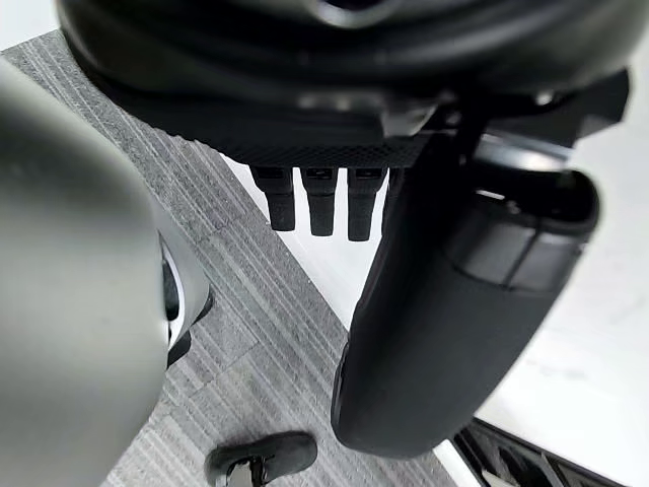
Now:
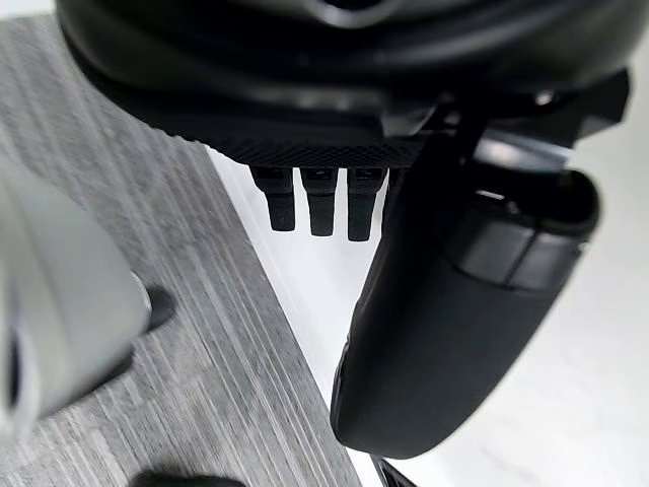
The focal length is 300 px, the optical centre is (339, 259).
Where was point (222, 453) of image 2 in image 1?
[283, 417]
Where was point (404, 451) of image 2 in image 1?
on the gripper
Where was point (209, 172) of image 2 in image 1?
[215, 163]
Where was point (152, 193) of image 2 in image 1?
[168, 192]
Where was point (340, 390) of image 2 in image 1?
on the gripper
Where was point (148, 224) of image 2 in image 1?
[171, 223]
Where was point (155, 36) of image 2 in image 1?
on the gripper
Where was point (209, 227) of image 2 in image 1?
[227, 216]
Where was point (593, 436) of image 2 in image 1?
[632, 315]
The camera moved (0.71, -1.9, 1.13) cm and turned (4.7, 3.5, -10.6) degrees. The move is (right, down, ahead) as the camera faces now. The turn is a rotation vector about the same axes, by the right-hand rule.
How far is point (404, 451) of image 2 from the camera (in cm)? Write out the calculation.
Same point in image 1: it moves with the camera, so can't triangulate
Depth ~ 7.4 cm
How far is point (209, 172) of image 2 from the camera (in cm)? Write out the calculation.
Same point in image 1: (215, 163)
Lens distortion: small
Without the rotation = (215, 163) rotated by (-4.7, -3.5, 10.6) degrees = (214, 165)
Disparity in y = 165 - 172 = -7 px, too small to triangulate
Depth ~ 57.9 cm
